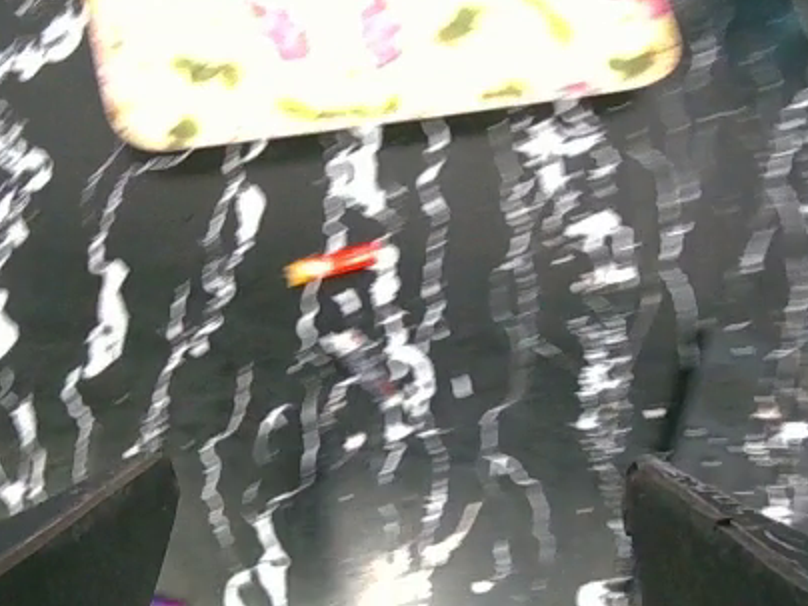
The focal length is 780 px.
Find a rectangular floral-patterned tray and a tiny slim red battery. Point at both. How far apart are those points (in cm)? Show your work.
Rectangular floral-patterned tray: at (363, 7), depth ≈ 40.7 cm
Tiny slim red battery: at (335, 261), depth ≈ 37.6 cm
Gap across the image ≈ 13.9 cm
Depth gap = 40.7 - 37.6 = 3.1 cm
Straight-line distance = √(gap across the image² + depth gap²) = √(13.9² + 3.1²) = 14.2 cm
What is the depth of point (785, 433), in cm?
41.5
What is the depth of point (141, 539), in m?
0.132
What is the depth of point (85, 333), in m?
0.354
